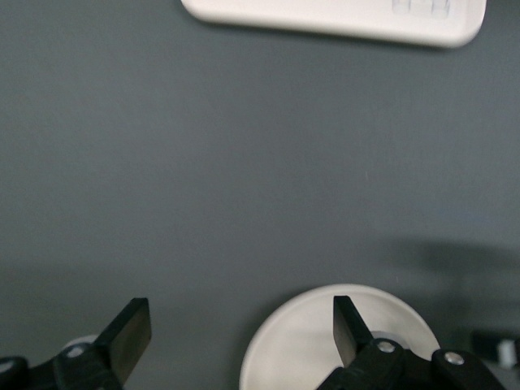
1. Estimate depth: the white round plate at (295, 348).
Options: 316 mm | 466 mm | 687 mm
316 mm
